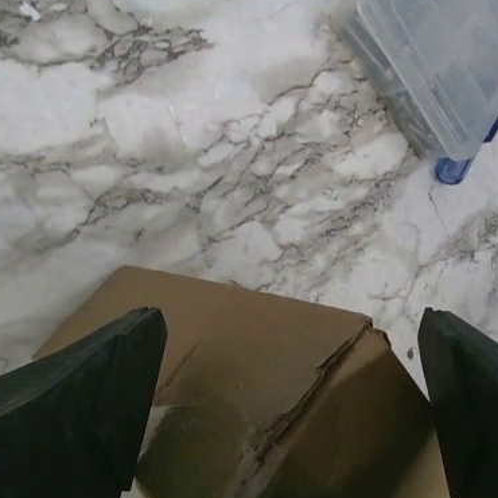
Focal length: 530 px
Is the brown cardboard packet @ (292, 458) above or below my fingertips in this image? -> Below.
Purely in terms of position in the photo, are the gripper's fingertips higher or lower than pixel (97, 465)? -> Higher.
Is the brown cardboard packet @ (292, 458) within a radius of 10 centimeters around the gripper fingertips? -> Yes.
